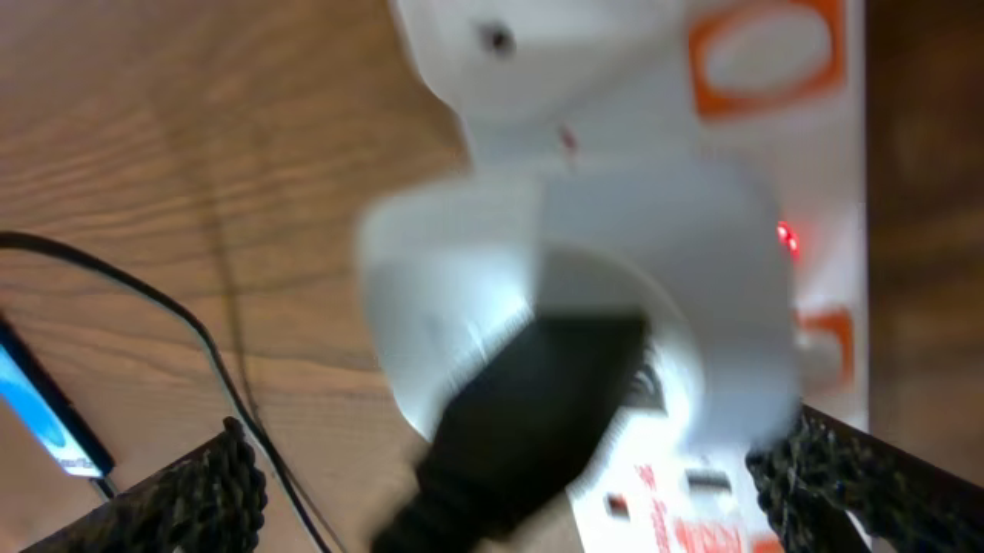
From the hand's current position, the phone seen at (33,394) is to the left.
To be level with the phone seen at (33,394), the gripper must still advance 182 millimeters.
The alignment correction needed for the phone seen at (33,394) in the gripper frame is 292 millimeters left and 131 millimeters down.
